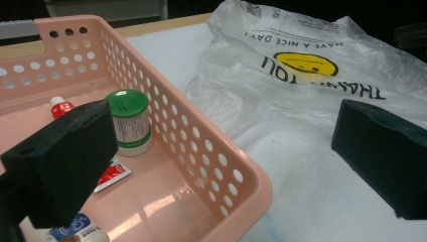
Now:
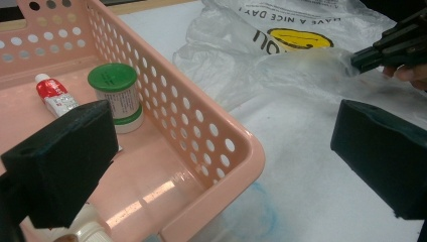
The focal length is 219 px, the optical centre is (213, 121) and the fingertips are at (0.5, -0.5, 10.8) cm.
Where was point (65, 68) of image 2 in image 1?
[79, 89]
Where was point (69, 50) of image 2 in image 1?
[83, 73]
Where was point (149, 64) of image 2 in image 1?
[160, 92]
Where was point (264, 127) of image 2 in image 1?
[269, 151]
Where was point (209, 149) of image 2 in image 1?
[217, 177]
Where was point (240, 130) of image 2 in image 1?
[248, 162]
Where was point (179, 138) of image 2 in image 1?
[187, 163]
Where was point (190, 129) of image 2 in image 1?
[199, 156]
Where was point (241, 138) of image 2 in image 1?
[249, 171]
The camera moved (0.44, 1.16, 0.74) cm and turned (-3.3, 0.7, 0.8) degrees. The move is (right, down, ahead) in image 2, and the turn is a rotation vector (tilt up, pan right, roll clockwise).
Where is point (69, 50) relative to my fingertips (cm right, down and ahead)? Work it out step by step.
Same point in image 1: (83, 73)
Lens distortion: small
Without the rotation = (83, 73) rotated by (3.3, -0.7, -0.8) degrees = (77, 61)
Shift in y = 61 - 50 = 11 px
Pixels from centre = 61 - 121 = -60 px
Depth = (focal length * move down - pixels from centre * move ahead) / shift = (219 * 1.16 - (-60) * 0.74) / 11 = (254.04 - (-44.4)) / 11 = 298.44 / 11 = 27.1 cm
Right of the camera ≈ -18.0 cm
Down from the camera ≈ -8.8 cm
From the fingertips = (right, down, depth) - fingertips = (-18.0, -8.8, 27.1) - (0.5, -0.5, 10.8) = (-18.5, -8.3, 16.3) cm
Between the fingers? no
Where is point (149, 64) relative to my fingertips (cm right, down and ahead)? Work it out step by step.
Same point in image 1: (160, 92)
Lens distortion: small
Without the rotation = (160, 92) rotated by (3.3, -0.7, -0.8) degrees = (156, 80)
Shift in y = 80 - 64 = 16 px
Pixels from centre = 80 - 121 = -41 px
Depth = (focal length * move down - pixels from centre * move ahead) / shift = (219 * 1.16 - (-41) * 0.74) / 16 = (254.04 - (-30.34)) / 16 = 284.38 / 16 = 17.8 cm
Right of the camera = (x - centre x) * depth / focal length = (149 - 213) * 17.8 / 219 = -5.2 cm
Down from the camera = (y - centre y) * depth / focal length = (64 - 121) * 17.8 / 219 = -4.6 cm
From the fingertips = (right, down, depth) - fingertips = (-5.2, -4.6, 17.8) - (0.5, -0.5, 10.8) = (-5.7, -4.1, 7.0) cm
Between the fingers? no
